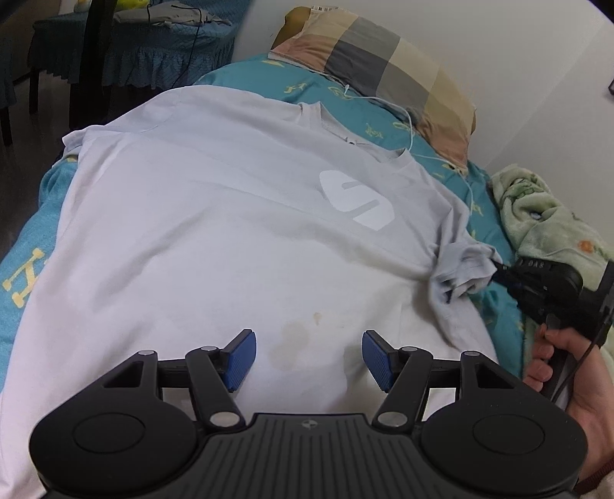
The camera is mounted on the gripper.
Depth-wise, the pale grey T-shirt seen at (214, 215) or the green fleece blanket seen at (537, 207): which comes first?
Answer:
The pale grey T-shirt is closer.
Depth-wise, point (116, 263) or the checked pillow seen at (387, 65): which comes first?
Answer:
Point (116, 263) is closer.
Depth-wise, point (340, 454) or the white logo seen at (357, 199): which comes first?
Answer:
Point (340, 454) is closer.
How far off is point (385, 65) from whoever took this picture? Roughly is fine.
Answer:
Its depth is about 70 centimetres.
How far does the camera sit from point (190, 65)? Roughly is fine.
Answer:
Roughly 63 centimetres.
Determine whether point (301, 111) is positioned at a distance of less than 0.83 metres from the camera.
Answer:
Yes.
